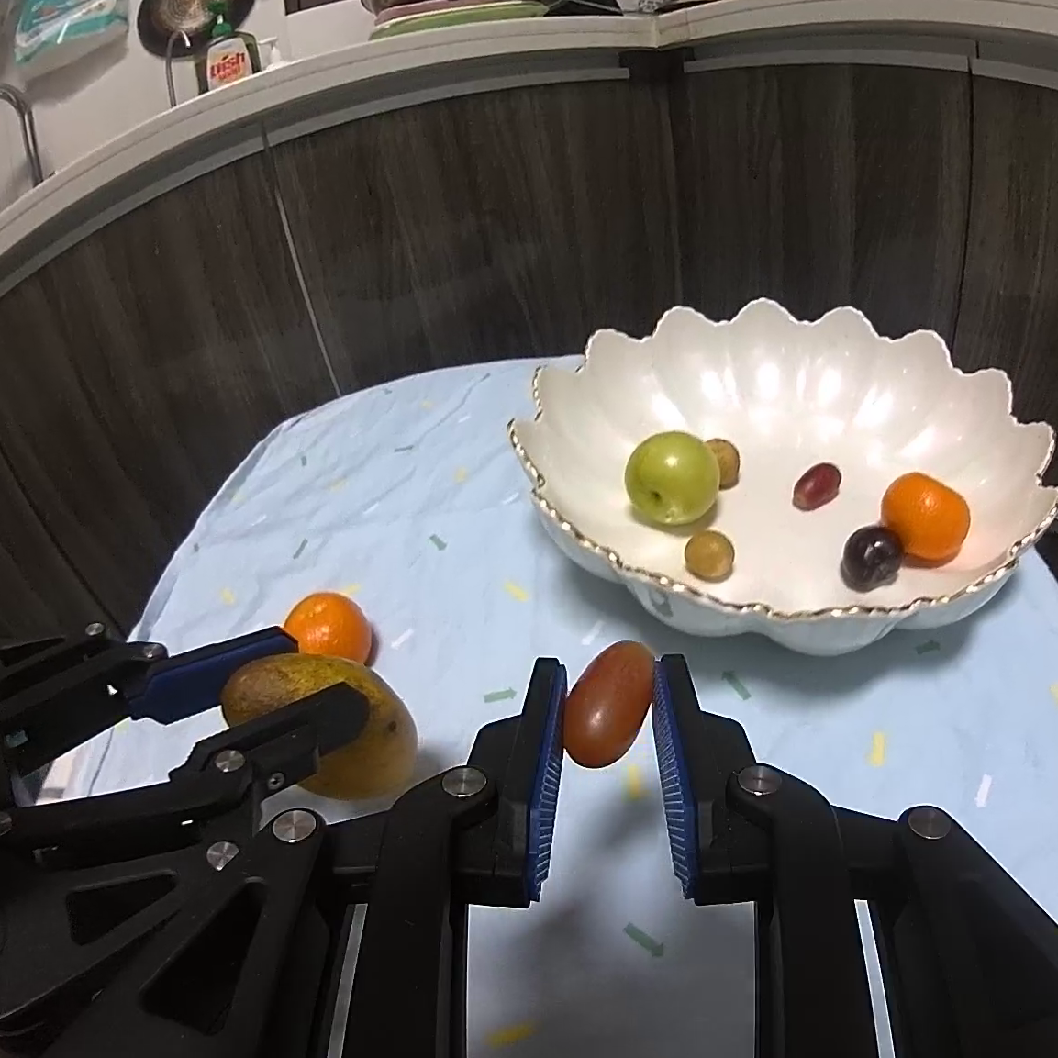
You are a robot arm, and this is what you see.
Question: Which object is smaller, the small red oval fruit @ column 606, row 706 or the green fruit @ column 673, row 478, in terms of real physical size?
Answer: small red oval fruit

Question: To bring the blueberry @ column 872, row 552 to the small red oval fruit @ column 606, row 706, is the motion to the right or to the left in the image?
Answer: left

Question: Keeping the blueberry where it is, which way must the green fruit @ column 673, row 478 be moved to reach it, right or left?
Answer: right

Question: Relative to where the small red oval fruit @ column 606, row 706 is, is the blueberry farther from the lens or closer to it?
Answer: farther

